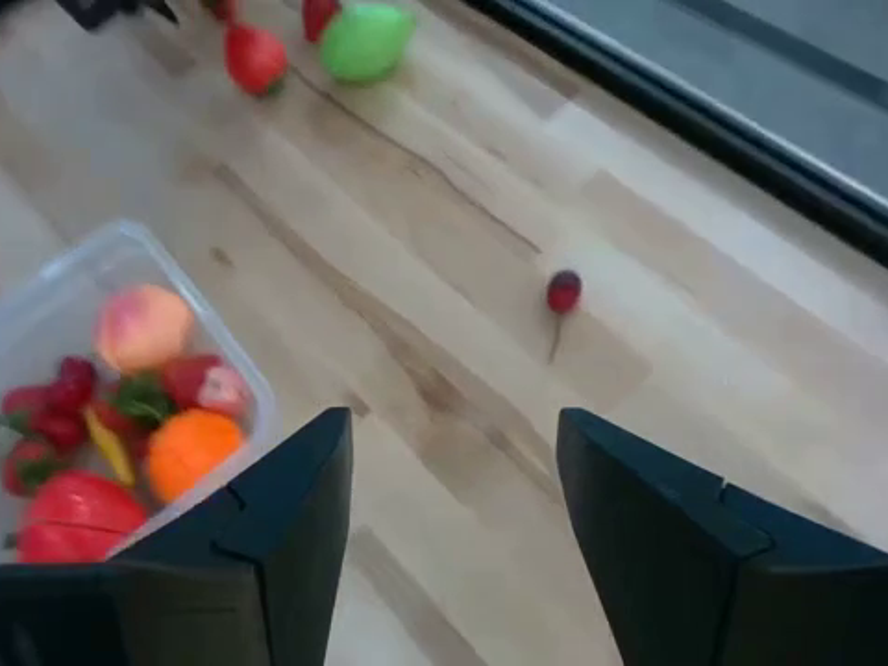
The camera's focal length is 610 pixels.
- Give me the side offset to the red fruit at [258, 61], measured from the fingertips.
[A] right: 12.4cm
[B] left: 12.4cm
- B
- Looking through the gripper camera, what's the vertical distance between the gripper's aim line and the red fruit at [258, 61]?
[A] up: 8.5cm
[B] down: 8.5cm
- A
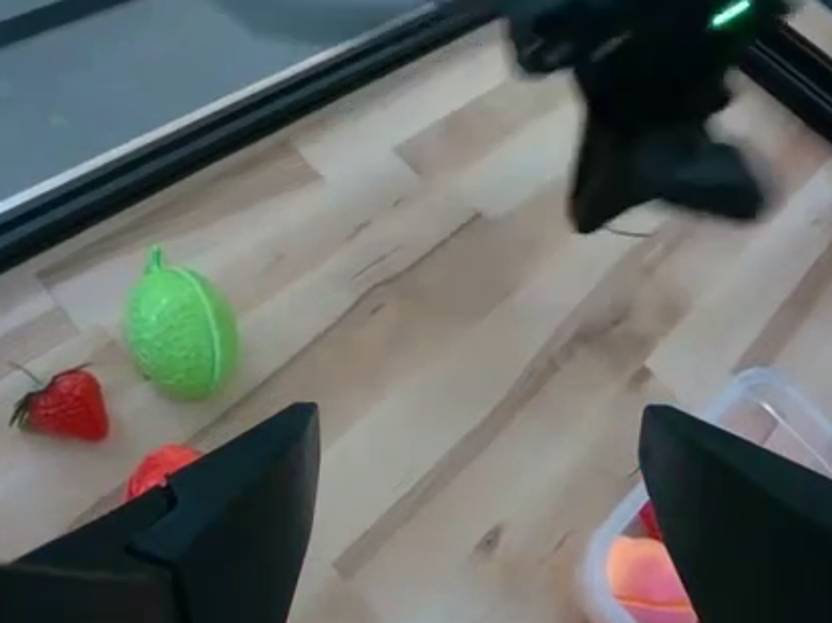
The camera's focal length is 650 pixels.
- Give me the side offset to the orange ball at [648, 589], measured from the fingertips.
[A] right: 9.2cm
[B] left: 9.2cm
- A
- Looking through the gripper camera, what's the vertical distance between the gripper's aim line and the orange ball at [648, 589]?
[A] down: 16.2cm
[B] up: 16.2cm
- A
